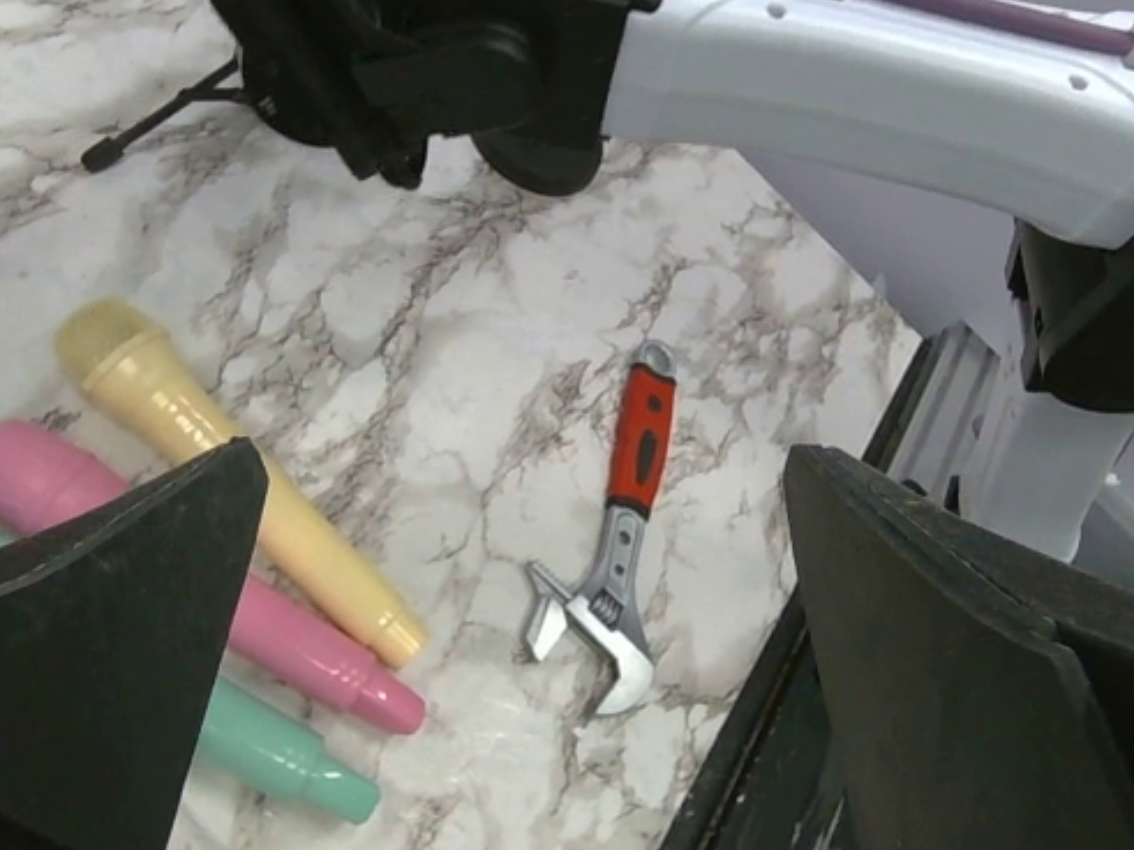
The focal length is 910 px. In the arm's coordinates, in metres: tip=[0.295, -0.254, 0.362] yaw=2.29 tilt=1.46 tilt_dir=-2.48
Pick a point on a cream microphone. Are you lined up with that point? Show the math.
Cream microphone: at (116, 352)
Where the gripper would land if lowered straight down: (214, 763)
Gap right in the picture ~ -0.085 m
Gap up in the picture ~ 0.164 m
Picture right, in the arm's axes = (cos(yaw), sin(yaw)) = (cos(2.29), sin(2.29)) = (-0.659, 0.752)
Picture up, in the arm's axes = (-sin(yaw), cos(yaw)) = (-0.752, -0.659)
Move = gap right * picture right + gap up * picture up = -0.085 * (-0.659, 0.752) + 0.164 * (-0.752, -0.659) = (-0.067, -0.172) m
Target = tip + move = (0.295, -0.254) + (-0.067, -0.172) = (0.228, -0.426) m
Length of the move = sqrt((-0.067)**2 + (-0.172)**2) = 0.185 m
Lined up (within 0.02 m)? 0.185 >= 0.02, so no
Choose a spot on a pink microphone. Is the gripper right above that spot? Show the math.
Pink microphone: at (24, 474)
Where the gripper would land if lowered straight down: (214, 763)
Gap right in the picture ~ -0.106 m
Gap up in the picture ~ 0.101 m
Picture right, in the arm's axes = (cos(yaw), sin(yaw)) = (cos(2.29), sin(2.29)) = (-0.659, 0.752)
Picture up, in the arm's axes = (-sin(yaw), cos(yaw)) = (-0.752, -0.659)
Move = gap right * picture right + gap up * picture up = -0.106 * (-0.659, 0.752) + 0.101 * (-0.752, -0.659) = (-0.006, -0.146) m
Target = tip + move = (0.295, -0.254) + (-0.006, -0.146) = (0.289, -0.400) m
Length of the move = sqrt((-0.006)**2 + (-0.146)**2) = 0.146 m
Lined up (within 0.02 m)? 0.146 >= 0.02, so no
